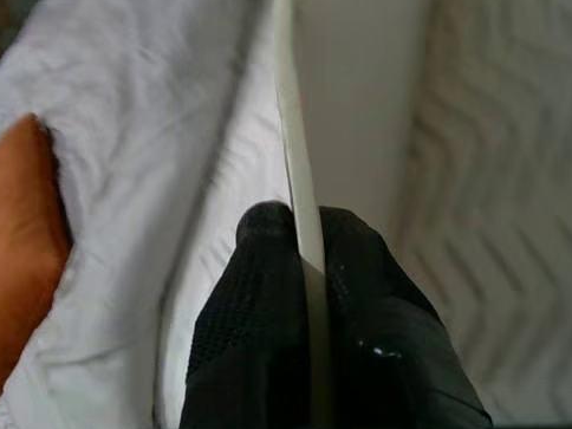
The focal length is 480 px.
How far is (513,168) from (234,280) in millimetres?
165

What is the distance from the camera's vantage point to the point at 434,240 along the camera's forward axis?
0.732 ft

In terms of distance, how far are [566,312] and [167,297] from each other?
0.30 metres

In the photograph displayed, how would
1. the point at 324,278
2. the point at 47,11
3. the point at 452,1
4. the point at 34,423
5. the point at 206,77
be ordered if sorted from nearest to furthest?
the point at 324,278
the point at 452,1
the point at 206,77
the point at 34,423
the point at 47,11

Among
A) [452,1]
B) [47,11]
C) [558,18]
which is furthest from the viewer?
[47,11]

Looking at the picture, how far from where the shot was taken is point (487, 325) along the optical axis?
0.652 ft

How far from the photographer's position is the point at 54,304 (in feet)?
1.73

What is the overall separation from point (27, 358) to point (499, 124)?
22.10 inches

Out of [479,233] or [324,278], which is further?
[479,233]

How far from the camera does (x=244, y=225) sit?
0.09m

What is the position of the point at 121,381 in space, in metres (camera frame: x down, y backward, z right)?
(0.137, -0.395, -0.136)

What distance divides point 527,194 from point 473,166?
2.8 centimetres

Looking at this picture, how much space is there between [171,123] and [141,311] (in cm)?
15.5

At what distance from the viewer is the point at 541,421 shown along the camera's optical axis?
0.18 meters

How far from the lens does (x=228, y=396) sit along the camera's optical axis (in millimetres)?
65

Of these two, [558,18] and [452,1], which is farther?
[452,1]

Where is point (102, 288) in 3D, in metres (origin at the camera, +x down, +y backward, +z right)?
(0.065, -0.419, -0.162)

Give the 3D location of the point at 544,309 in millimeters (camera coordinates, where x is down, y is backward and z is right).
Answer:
(35, -182, 96)

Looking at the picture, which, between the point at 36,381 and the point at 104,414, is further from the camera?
the point at 36,381

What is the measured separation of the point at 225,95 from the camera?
37.1cm

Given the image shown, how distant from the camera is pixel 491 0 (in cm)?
21.6

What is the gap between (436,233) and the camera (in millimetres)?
222

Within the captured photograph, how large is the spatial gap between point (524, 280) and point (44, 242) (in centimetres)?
55.4
